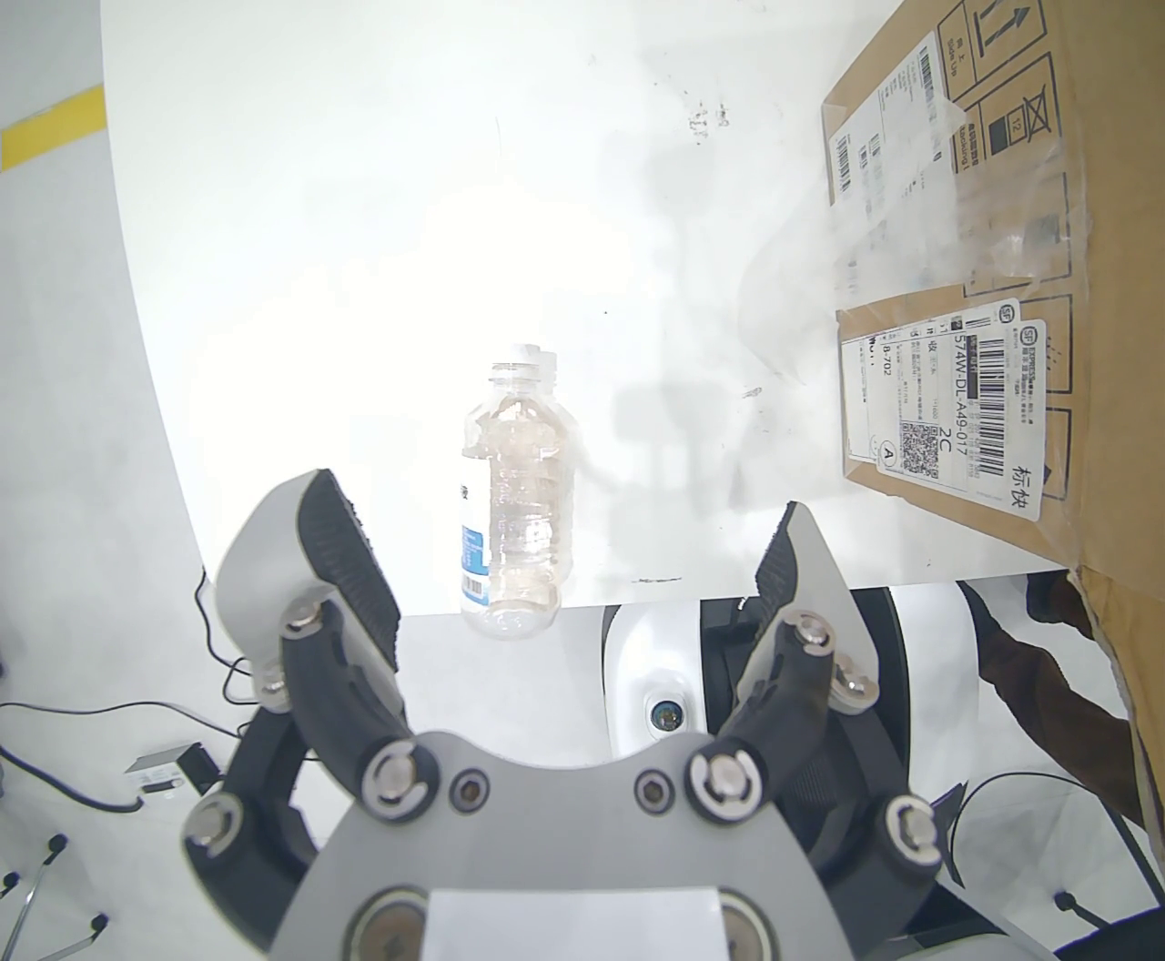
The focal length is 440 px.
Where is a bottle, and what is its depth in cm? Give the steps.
Pixel: (515, 469)
Edge pixels: (515, 345), (515, 638)
Apparent size = 638 - 345 = 293 px
True size ≈ 19.0 cm
Distance = focal length * true size / apparent size = 440 * 19.0 / 293 = 28.5 cm
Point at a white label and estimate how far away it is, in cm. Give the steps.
Pixel: (475, 471)
Edge pixels: (475, 459), (475, 604)
Apparent size = 604 - 459 = 145 px
True size ≈ 8.9 cm
Distance = focal length * true size / apparent size = 440 * 8.9 / 145 = 27.0 cm
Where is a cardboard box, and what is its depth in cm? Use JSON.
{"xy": [1013, 221], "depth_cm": 14.5}
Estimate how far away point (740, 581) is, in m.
0.314
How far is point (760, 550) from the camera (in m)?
0.309
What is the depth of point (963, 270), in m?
0.175
